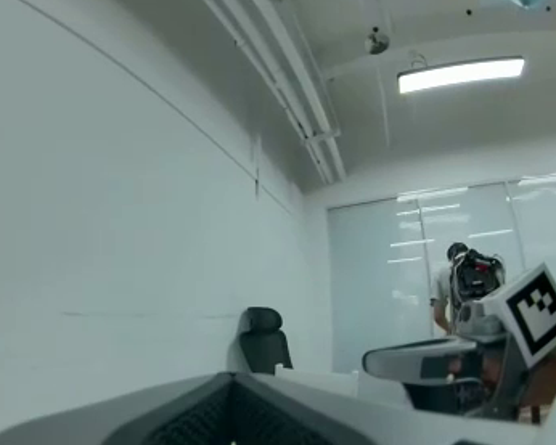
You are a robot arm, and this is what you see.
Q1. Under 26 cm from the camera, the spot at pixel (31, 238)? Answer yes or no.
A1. No.

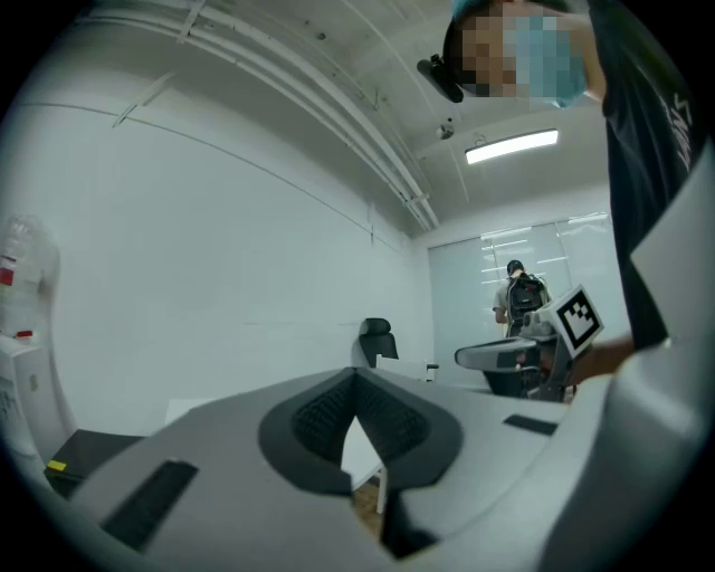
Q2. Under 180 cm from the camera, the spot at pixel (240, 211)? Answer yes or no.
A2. Yes.

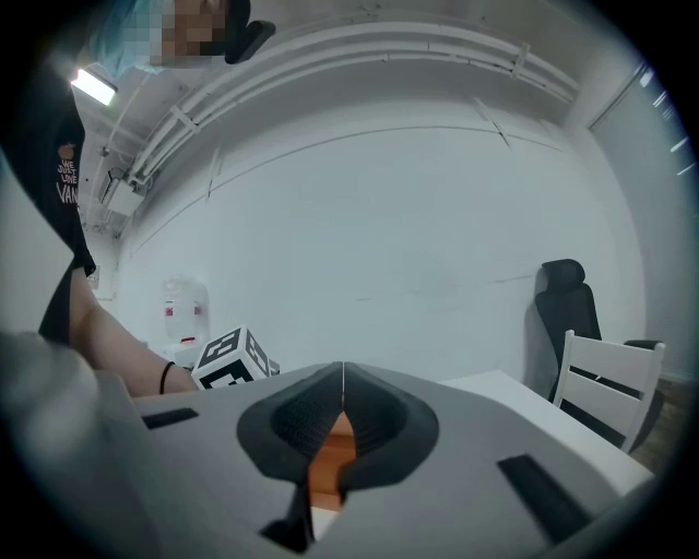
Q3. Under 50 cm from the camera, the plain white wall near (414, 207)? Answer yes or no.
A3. No.

